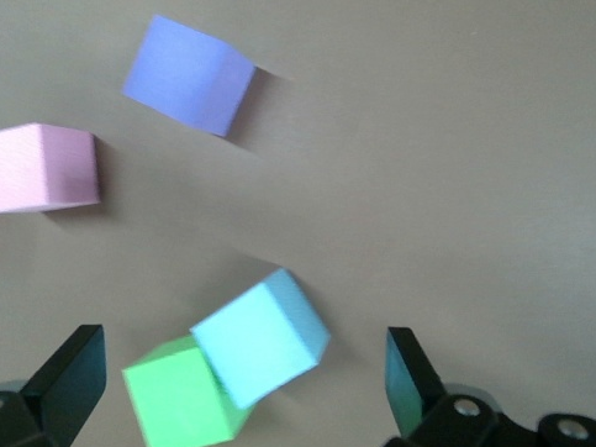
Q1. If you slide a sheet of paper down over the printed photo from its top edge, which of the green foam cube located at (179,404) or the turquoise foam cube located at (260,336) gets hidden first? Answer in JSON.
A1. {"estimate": "the turquoise foam cube"}

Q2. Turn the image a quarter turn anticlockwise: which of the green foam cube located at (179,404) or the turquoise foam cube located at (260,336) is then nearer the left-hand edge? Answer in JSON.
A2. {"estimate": "the turquoise foam cube"}

